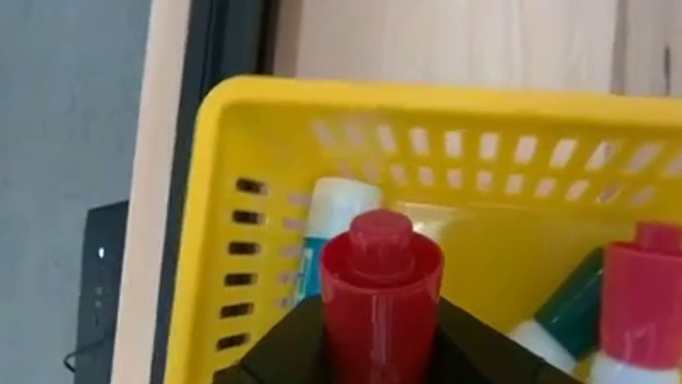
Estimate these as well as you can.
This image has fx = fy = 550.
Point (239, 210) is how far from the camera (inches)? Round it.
about 5 in
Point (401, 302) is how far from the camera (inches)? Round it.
about 3 in
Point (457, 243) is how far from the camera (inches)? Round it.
about 6 in
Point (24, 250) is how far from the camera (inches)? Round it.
about 48 in
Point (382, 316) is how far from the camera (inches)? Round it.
about 3 in
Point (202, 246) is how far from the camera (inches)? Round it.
about 4 in
